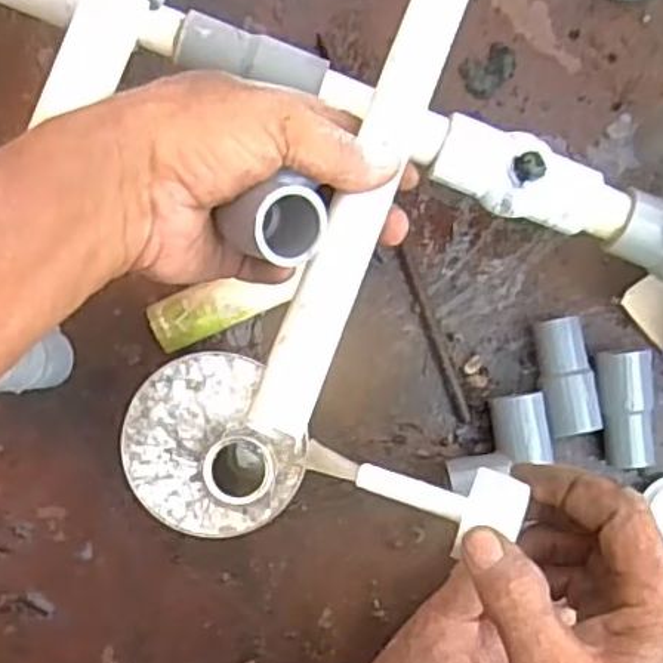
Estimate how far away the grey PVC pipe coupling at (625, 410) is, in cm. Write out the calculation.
Opposite edges: (623, 351), (631, 471)
True size across the line of sight ≈ 7.5 cm
Size in the image = √((631 − 623)² + (471 − 351)²) = 120 px
Focal length ≈ 850 px
Depth = focal length × true size / size in the image = 850 × 7.5 / 120 = 53.1 cm
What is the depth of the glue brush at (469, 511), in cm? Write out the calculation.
Opposite edges: (301, 461), (530, 498)
True size across the line of sight ≈ 10.5 cm
Size in the image = √((530 − 301)² + (498 − 461)²) = 232 px
Depth = focal length × true size / size in the image = 850 × 10.5 / 232 = 38.5 cm
